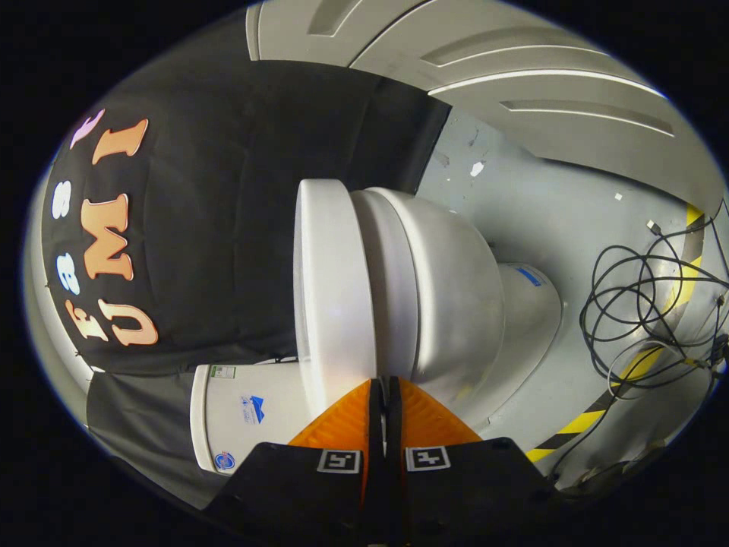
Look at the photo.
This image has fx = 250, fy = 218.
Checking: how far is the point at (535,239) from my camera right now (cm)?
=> Close to 33.2 cm.
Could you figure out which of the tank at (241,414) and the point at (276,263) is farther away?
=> The point at (276,263) is further away.
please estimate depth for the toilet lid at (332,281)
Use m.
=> Estimated at 0.120 m.
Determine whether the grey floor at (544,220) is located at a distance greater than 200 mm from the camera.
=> yep
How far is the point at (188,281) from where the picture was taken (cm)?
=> It's 83.4 cm away.
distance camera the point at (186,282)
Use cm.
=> Approximately 83.1 cm.
